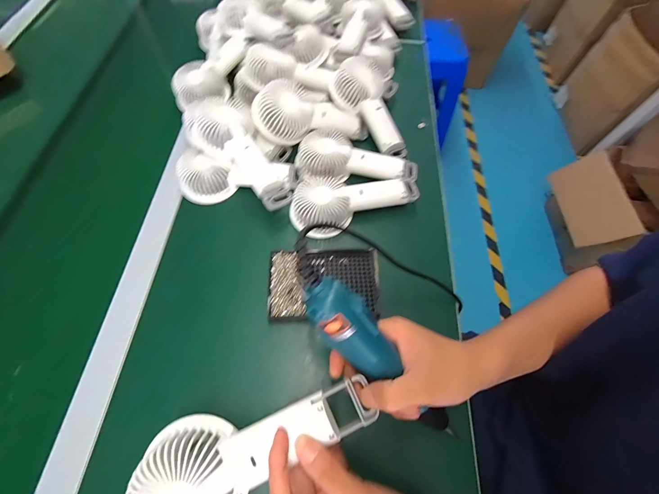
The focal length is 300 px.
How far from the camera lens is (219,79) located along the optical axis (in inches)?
20.68

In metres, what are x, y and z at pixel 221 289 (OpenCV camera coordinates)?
(-0.189, 0.073, 0.525)

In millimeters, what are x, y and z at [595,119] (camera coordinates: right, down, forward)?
(1221, -583, 1380)

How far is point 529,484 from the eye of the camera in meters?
0.306

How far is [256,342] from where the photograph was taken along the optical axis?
1.622ft

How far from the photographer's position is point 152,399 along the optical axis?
1.256ft

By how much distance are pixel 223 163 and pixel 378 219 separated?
0.239 metres

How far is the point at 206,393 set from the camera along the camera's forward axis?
0.419m

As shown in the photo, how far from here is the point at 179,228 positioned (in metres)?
0.514

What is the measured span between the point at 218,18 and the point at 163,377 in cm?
61.3

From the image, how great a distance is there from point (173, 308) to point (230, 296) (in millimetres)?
89

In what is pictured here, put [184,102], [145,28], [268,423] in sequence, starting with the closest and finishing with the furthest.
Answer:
[268,423] < [184,102] < [145,28]

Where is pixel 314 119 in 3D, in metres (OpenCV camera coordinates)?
(-0.022, -0.196, 0.462)

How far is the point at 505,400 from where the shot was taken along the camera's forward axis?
0.359m

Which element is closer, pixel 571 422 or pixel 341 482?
pixel 341 482

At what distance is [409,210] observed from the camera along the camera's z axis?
454 mm

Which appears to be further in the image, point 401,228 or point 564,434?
point 401,228

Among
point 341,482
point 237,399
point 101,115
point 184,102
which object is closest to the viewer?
point 341,482

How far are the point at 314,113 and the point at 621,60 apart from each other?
140.4 centimetres

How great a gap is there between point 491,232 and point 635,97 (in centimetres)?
74.8

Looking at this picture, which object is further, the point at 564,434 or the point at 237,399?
the point at 237,399

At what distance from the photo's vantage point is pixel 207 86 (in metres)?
0.516

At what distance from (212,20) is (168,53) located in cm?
65.1
